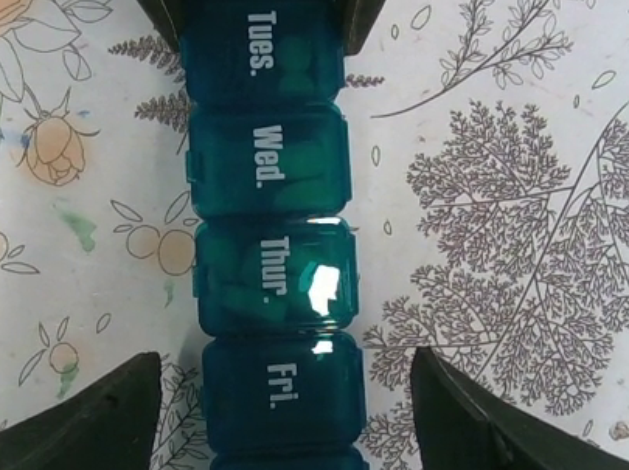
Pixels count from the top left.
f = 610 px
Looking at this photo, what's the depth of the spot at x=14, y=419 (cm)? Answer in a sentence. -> In camera coordinates, the spot at x=14, y=419 has a depth of 16.1 cm.
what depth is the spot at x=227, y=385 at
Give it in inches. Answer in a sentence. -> The distance between the lens and the spot at x=227, y=385 is 5.8 in.
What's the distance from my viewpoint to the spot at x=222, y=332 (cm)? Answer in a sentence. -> In camera coordinates, the spot at x=222, y=332 has a depth of 14.9 cm.
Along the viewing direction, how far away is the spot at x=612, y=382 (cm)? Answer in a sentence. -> From the viewpoint of this photo, the spot at x=612, y=382 is 18.4 cm away.
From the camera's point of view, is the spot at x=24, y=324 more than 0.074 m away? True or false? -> true
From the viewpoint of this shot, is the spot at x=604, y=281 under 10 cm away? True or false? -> false
